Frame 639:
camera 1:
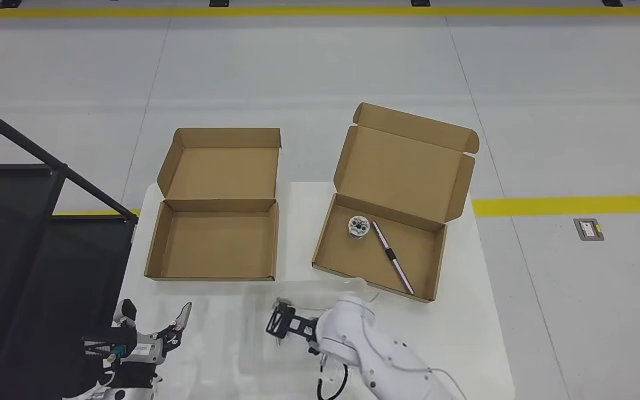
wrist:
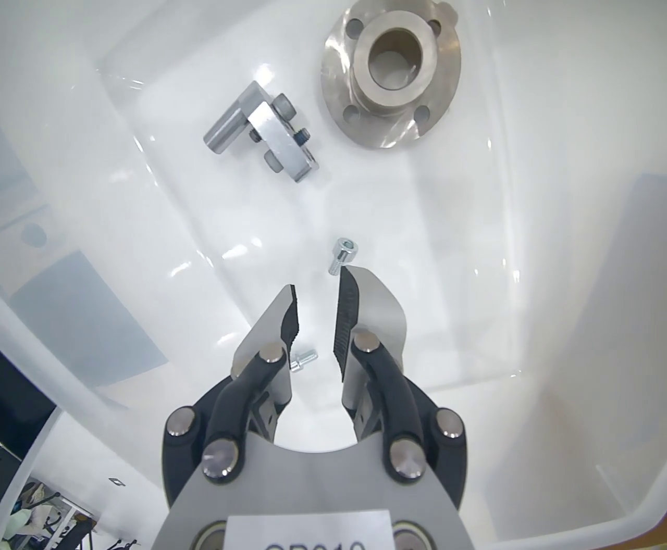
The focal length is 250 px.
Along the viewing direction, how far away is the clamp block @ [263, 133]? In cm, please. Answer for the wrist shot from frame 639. 10.3 cm
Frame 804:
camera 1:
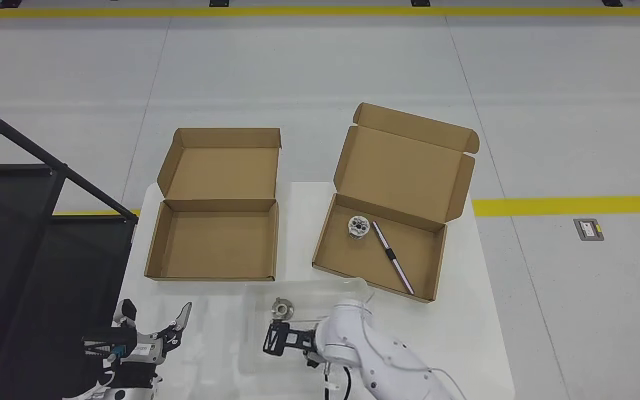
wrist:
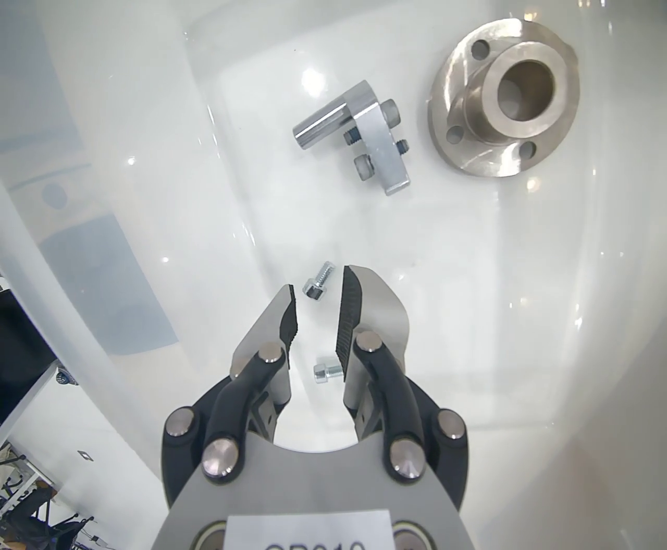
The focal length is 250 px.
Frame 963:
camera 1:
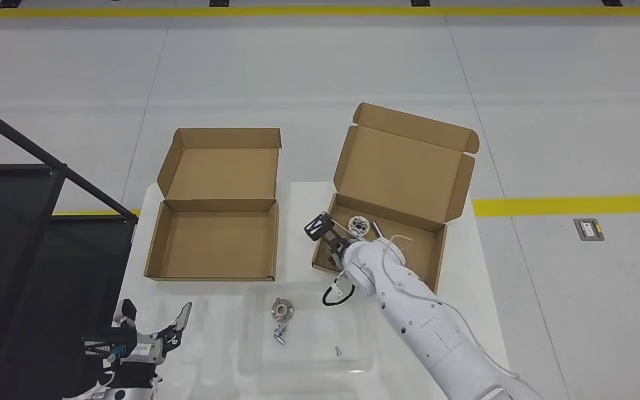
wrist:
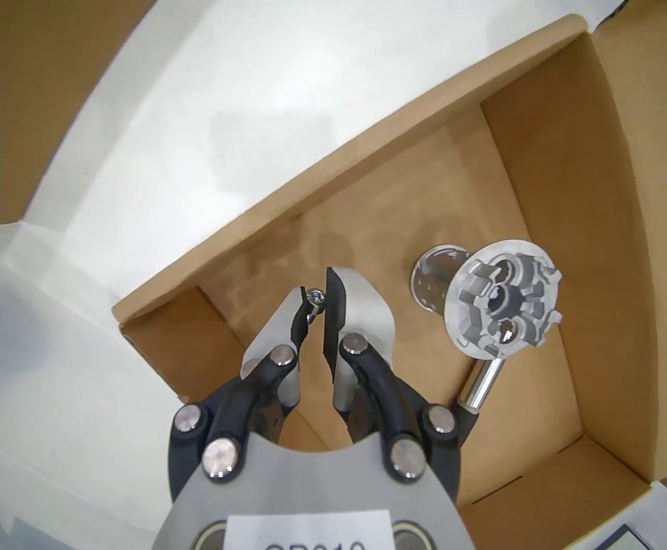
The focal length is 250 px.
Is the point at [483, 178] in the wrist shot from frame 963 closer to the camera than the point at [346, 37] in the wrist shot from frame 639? no
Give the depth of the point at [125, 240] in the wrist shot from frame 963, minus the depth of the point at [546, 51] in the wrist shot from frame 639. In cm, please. 5.7 cm
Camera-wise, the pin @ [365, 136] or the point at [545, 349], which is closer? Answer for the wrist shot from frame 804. the pin @ [365, 136]
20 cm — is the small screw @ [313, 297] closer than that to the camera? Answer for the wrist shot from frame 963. yes
